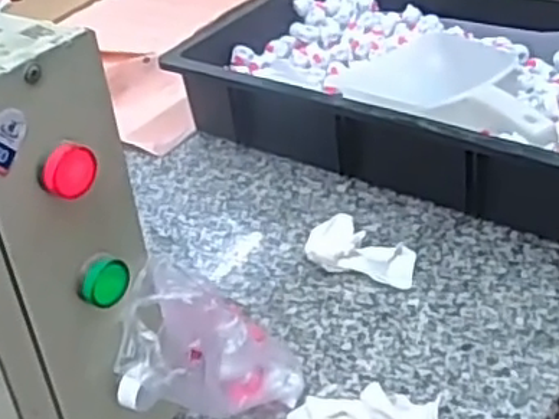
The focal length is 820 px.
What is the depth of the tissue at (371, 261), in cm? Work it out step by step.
Endpoints: (307, 237), (415, 265)
Actual size ~ 9.1 cm
Apparent size = sqrt((415 - 307)**2 + (265 - 237)**2) = 112 px
Distance from the camera = focal length * actual size / apparent size = 820 * 9.1 / 112 = 66.6 cm
